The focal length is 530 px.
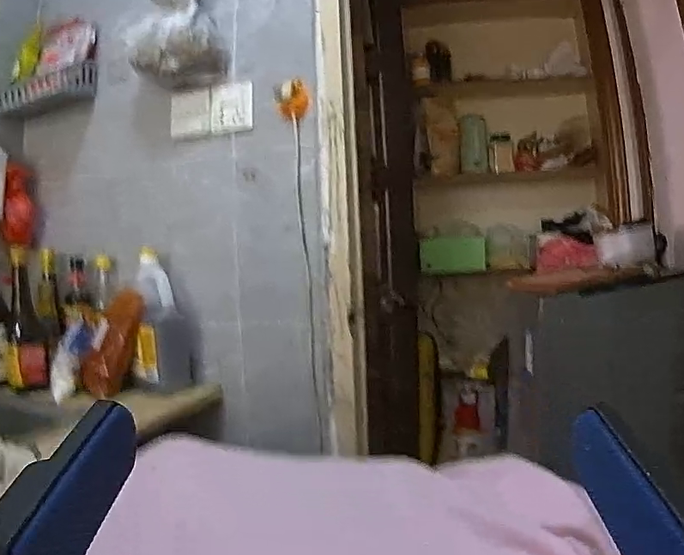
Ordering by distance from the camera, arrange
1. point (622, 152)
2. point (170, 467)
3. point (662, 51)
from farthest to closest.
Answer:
point (622, 152)
point (662, 51)
point (170, 467)

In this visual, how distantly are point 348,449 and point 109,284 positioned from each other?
57.0 centimetres

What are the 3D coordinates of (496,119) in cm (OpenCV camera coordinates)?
(65.3, -66.3, 209.4)

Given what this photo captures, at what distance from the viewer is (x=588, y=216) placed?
76.39 inches

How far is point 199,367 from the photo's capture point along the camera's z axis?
0.961 metres

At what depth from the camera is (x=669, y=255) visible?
153.1 centimetres

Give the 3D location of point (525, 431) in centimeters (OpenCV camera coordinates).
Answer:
(49.4, 42.0, 132.8)

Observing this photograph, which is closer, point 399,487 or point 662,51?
point 399,487

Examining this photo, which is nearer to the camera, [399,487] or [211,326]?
[399,487]

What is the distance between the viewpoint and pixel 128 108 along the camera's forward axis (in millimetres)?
981

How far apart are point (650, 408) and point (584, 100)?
1427 millimetres

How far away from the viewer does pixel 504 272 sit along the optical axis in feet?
6.758

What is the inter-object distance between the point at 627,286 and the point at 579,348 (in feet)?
0.609

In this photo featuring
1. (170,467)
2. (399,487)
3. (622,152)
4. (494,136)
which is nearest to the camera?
(399,487)

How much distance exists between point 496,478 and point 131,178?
0.862 meters

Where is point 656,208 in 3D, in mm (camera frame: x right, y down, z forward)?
(1121, -236, 1628)

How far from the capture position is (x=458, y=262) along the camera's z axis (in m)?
2.004

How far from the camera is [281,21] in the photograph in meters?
0.887

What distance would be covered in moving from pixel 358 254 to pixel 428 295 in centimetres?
132.3

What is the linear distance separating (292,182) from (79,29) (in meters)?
0.619

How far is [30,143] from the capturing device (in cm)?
107.1

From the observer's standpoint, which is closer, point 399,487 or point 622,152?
point 399,487

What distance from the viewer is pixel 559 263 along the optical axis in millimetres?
1768
